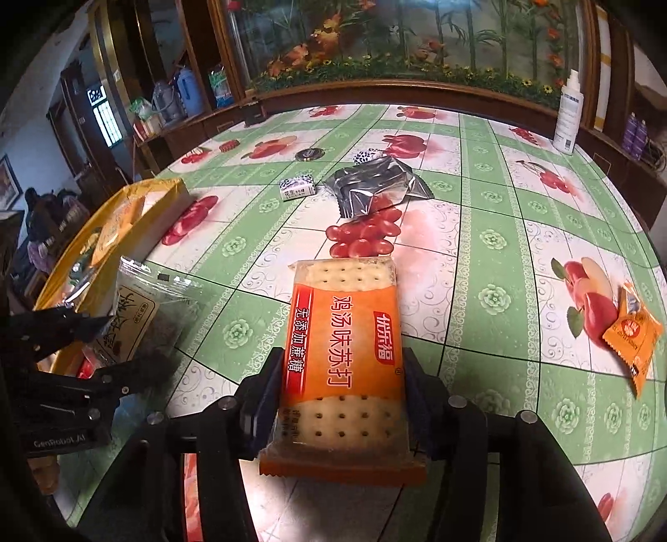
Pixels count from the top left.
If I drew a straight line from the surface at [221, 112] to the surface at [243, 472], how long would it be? about 159.3 centimeters
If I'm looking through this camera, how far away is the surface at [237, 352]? about 14.2 centimeters
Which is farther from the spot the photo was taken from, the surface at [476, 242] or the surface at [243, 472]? the surface at [476, 242]
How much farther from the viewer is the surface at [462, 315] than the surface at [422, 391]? about 5.5 centimeters
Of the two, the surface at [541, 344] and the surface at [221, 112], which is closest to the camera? the surface at [541, 344]
